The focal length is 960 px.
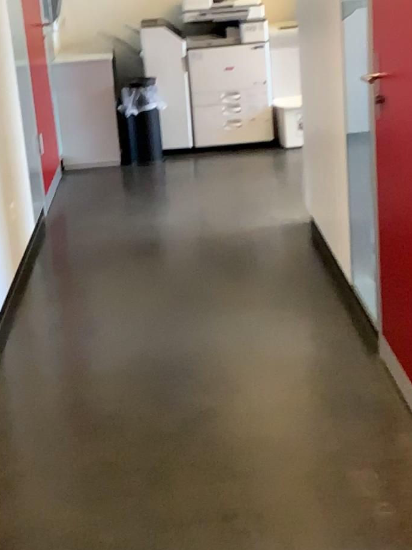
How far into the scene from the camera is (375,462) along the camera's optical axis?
9.69 ft

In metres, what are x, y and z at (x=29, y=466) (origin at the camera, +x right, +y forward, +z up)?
(-0.56, 3.06, -0.60)

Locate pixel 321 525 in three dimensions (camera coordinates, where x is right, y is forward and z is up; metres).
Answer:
(0.31, 2.68, -0.66)

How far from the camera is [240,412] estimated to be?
3284 mm

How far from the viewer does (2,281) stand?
4.23 m

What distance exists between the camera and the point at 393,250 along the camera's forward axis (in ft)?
10.2

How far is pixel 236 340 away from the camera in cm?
383

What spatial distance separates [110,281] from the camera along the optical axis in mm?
4506

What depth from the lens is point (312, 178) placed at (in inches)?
181

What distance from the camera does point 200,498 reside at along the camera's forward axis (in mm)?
2835

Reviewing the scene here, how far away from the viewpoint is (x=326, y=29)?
3.89 m
